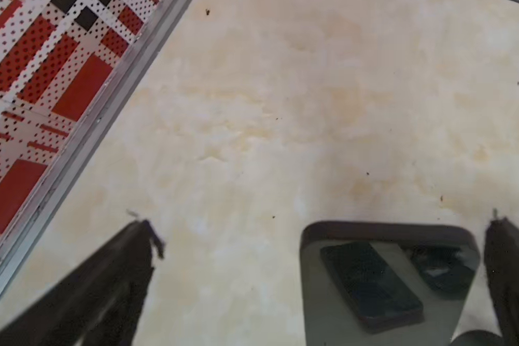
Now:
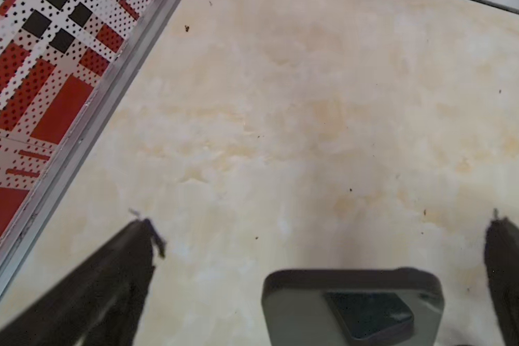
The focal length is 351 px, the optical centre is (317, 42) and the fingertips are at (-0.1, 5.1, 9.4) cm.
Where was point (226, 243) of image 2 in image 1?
[244, 220]
